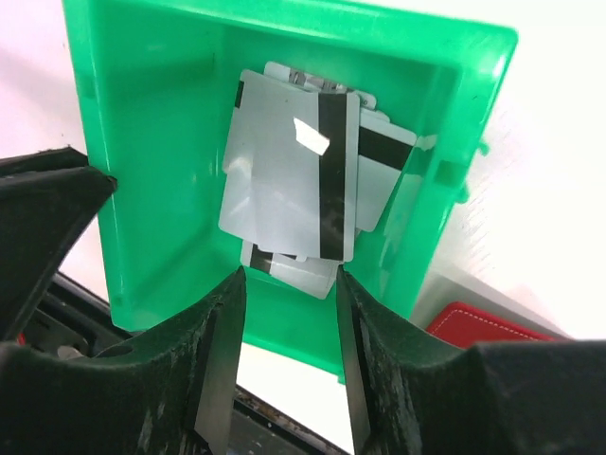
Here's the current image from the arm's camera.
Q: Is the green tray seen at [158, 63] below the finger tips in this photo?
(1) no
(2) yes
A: (1)
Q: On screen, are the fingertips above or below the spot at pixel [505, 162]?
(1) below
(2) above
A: (1)
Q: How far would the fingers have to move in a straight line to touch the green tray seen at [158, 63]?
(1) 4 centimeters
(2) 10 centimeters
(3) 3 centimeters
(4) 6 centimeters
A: (2)
